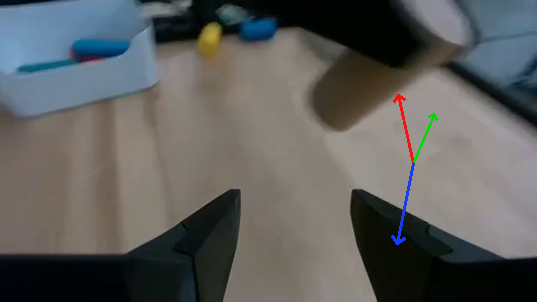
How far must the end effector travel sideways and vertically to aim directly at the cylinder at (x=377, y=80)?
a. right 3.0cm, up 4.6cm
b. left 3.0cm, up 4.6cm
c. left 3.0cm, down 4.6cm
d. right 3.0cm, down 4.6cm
a
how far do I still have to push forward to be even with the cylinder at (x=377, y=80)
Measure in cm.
1.0cm
